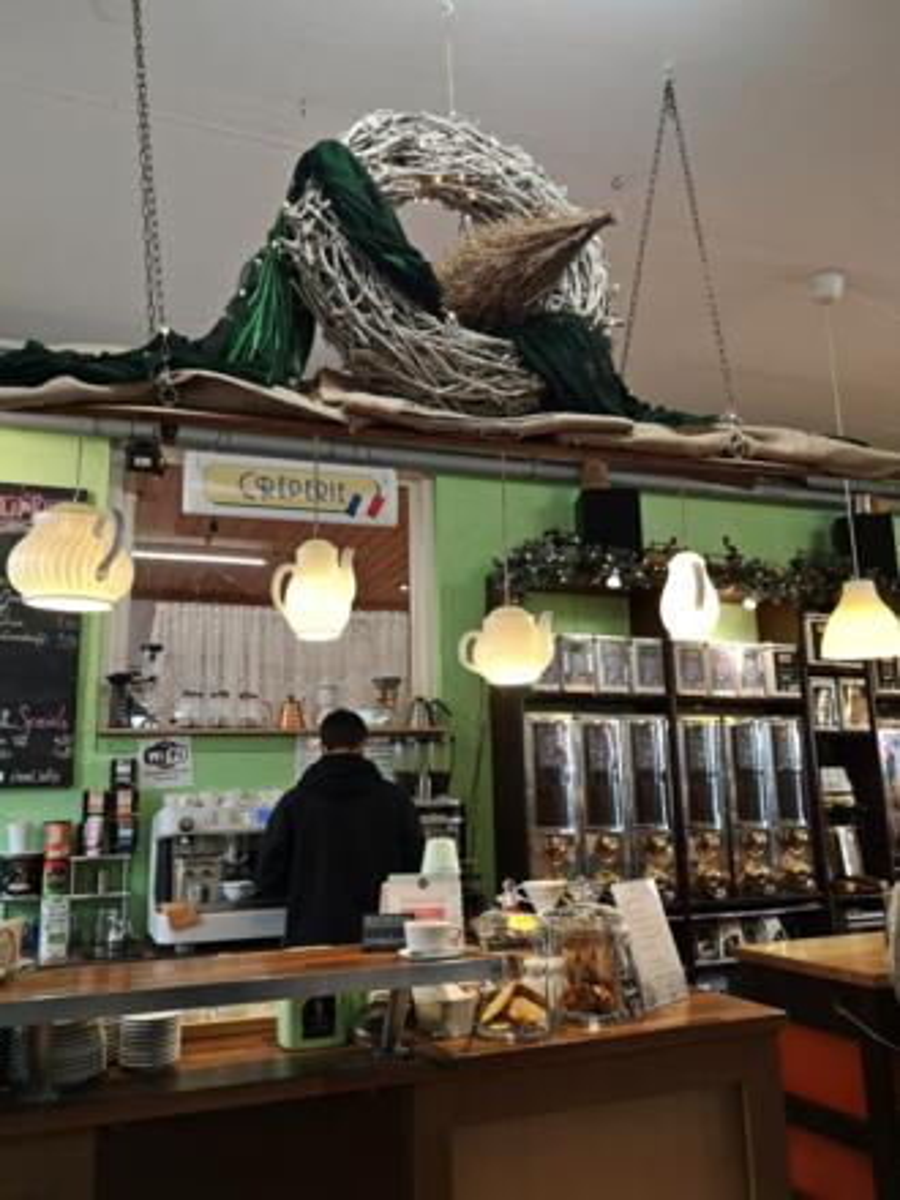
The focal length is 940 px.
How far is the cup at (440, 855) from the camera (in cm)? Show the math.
Edge pixels: (440, 836), (440, 878)
Actual span: about 9.9 cm
Span in pixels = 878 - 836 = 42 px
Distance from the camera = focal length * actual span / span in pixels = 940 * 9.9 / 42 = 221.6 cm
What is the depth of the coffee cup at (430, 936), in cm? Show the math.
Edge pixels: (404, 938), (463, 937)
Actual span: about 13.2 cm
Span in pixels = sqrt((463 - 404)^2 + (938 - 937)^2) = 59 px
Distance from the camera = focal length * actual span / span in pixels = 940 * 13.2 / 59 = 210.3 cm
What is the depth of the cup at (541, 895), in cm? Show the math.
Edge pixels: (520, 888), (566, 888)
Actual span: about 11.7 cm
Span in pixels = 566 - 520 = 46 px
Distance from the camera = focal length * actual span / span in pixels = 940 * 11.7 / 46 = 239.1 cm
